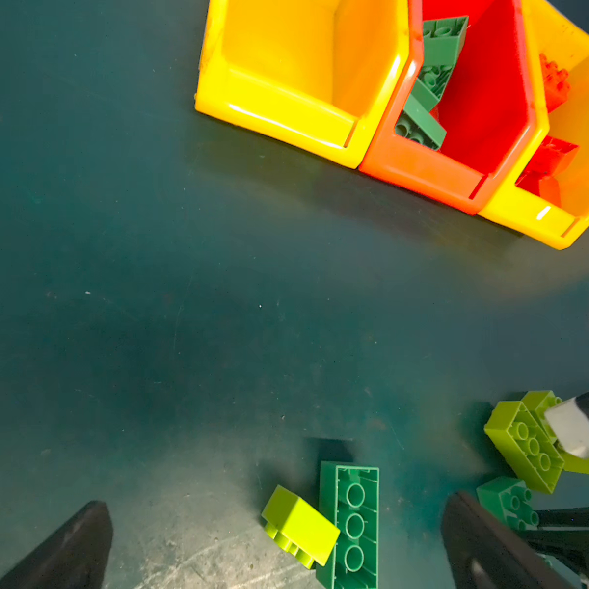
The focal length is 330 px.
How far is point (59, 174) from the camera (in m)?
0.189
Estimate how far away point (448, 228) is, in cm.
30.4
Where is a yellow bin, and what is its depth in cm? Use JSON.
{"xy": [302, 64], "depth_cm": 27.3}
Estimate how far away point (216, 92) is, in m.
0.201
